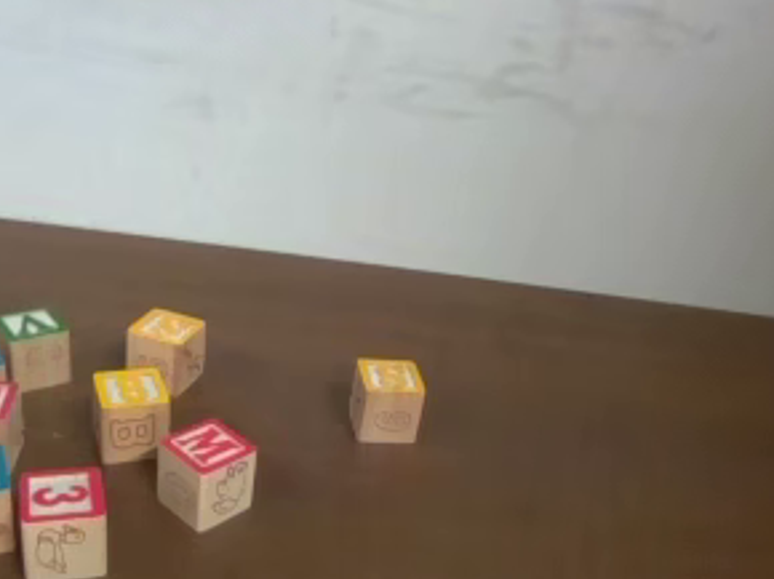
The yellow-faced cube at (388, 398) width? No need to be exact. roughly 0.04 m
